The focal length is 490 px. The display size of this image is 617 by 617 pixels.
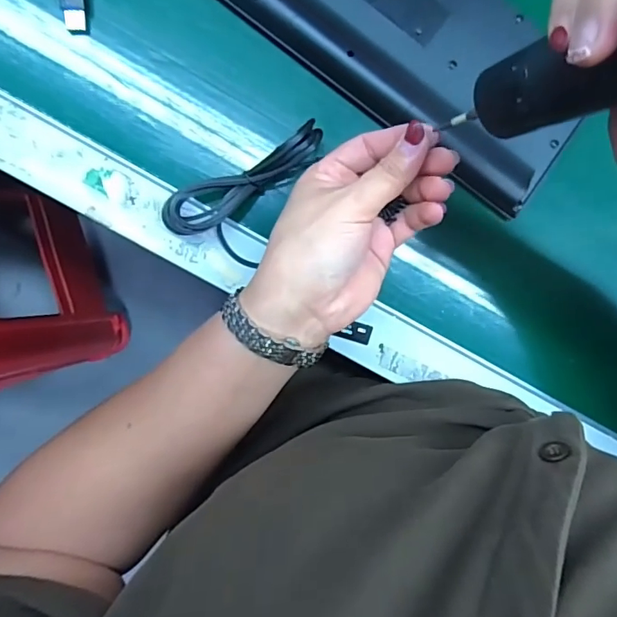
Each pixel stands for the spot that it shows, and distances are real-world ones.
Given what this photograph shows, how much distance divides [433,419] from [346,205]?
139 millimetres

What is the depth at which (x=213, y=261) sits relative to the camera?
33.5 centimetres

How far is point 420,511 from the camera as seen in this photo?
207mm

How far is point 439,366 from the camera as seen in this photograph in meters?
0.342

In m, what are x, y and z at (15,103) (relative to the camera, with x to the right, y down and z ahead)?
(-0.186, -0.133, 0.328)

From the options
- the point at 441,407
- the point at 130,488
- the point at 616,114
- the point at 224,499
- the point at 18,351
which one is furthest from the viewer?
the point at 18,351

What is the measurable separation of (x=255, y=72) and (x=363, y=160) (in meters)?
0.204

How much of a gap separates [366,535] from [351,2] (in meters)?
0.315

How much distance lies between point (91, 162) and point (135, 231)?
2.06 inches

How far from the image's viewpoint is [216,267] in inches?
13.21

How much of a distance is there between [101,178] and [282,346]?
0.170 metres

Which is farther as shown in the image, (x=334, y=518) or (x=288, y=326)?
(x=288, y=326)

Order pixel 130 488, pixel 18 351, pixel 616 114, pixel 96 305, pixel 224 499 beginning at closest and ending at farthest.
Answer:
pixel 616 114
pixel 224 499
pixel 130 488
pixel 18 351
pixel 96 305

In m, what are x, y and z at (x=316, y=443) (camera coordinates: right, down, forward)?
(0.006, 0.070, 0.270)

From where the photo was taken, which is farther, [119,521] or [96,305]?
[96,305]

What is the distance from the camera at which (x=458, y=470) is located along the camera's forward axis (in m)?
0.224

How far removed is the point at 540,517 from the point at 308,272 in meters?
0.145

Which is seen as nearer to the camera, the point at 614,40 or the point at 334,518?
the point at 614,40

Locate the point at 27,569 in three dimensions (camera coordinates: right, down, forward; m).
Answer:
(-0.128, 0.119, 0.260)

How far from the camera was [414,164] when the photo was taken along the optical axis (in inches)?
10.16

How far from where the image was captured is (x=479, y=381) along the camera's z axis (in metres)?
0.339

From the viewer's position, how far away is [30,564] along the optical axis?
0.264 meters

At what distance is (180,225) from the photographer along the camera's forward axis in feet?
1.033
